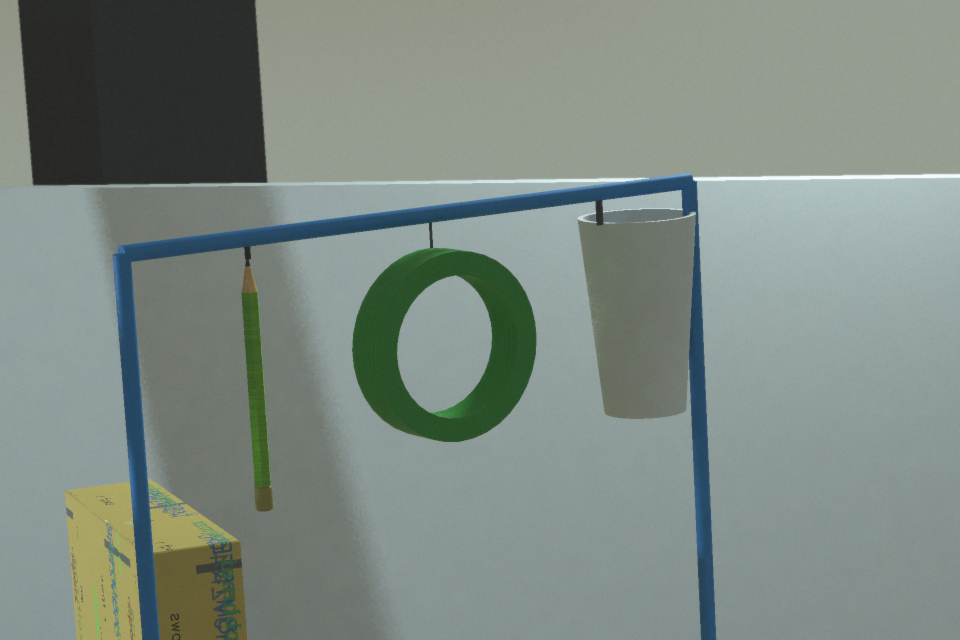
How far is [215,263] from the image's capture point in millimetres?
2112

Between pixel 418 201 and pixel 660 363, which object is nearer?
pixel 660 363

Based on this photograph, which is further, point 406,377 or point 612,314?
point 406,377

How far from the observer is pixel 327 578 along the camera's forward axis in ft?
6.960

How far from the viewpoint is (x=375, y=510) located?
209.5 centimetres

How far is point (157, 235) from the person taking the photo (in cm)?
212.8

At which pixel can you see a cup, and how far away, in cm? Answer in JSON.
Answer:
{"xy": [640, 307], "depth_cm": 148.0}

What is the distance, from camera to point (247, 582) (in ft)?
7.053

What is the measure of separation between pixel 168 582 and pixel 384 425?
627mm

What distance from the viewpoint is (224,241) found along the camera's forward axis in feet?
4.413

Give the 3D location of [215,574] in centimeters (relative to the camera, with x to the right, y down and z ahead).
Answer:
(-14.6, 14.1, 147.2)

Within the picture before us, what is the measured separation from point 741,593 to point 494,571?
0.652 ft

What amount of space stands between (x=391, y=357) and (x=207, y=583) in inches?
7.34

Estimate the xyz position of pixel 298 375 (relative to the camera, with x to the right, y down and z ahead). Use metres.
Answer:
(-0.143, 0.044, 2.101)

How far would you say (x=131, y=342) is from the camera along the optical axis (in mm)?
1323

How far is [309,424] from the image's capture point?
2.105 metres

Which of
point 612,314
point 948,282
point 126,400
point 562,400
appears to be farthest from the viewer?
point 562,400

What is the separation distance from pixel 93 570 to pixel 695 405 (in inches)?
14.58
